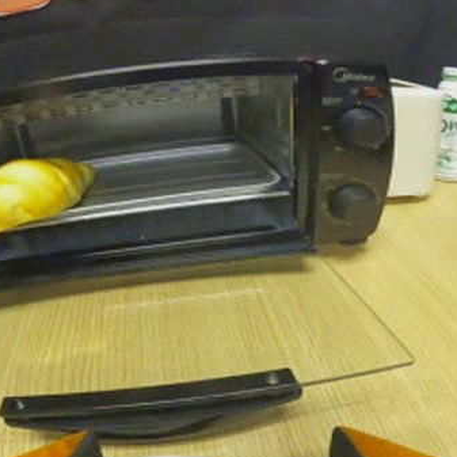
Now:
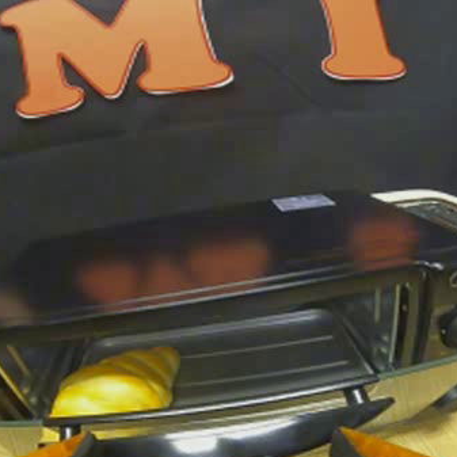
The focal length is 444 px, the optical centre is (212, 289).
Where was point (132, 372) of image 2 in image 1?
[47, 165]
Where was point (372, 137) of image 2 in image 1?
[321, 45]
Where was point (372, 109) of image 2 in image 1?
[322, 16]
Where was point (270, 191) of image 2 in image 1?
hidden
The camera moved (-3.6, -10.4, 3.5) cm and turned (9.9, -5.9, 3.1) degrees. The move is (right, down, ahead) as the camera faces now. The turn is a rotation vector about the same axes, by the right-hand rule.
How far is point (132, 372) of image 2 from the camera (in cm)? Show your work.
In image 1: (47, 165)
Lens distortion: too large to triangulate
Depth by eye ~ 30.4 cm
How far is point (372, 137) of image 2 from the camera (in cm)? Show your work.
In image 1: (321, 45)
Lens distortion: too large to triangulate
Depth by eye ~ 76.0 cm
